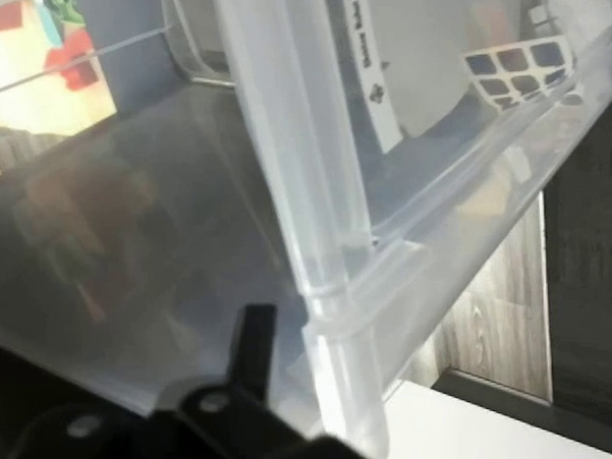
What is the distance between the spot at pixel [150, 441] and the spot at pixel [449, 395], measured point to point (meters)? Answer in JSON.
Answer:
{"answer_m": 2.0}
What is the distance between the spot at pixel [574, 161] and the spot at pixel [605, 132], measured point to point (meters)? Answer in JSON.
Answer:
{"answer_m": 0.1}
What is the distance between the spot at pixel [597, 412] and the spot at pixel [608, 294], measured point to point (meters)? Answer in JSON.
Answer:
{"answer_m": 0.4}
